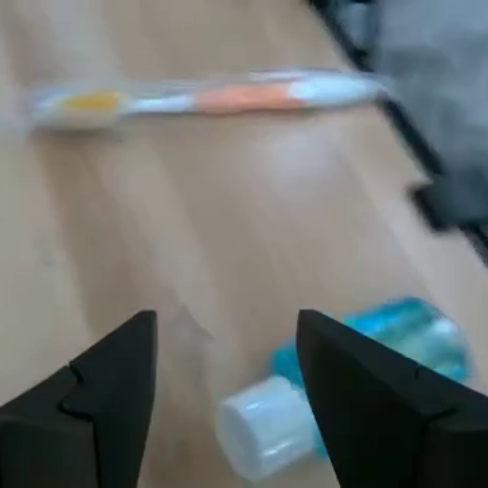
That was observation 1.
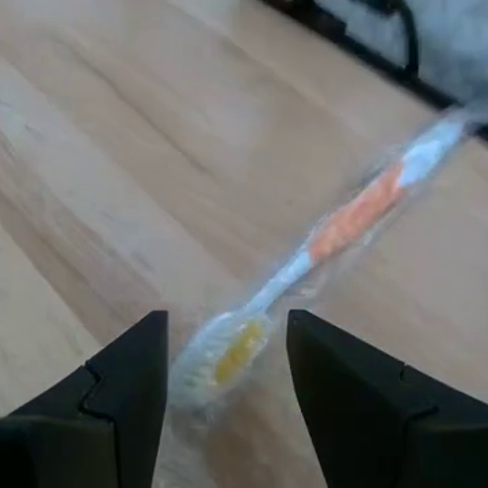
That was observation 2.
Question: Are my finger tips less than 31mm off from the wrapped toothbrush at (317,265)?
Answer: no

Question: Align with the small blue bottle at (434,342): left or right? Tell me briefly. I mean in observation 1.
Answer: Right, judging by the image.

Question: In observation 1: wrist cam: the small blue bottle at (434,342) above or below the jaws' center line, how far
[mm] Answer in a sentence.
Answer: Jog 27mm down.

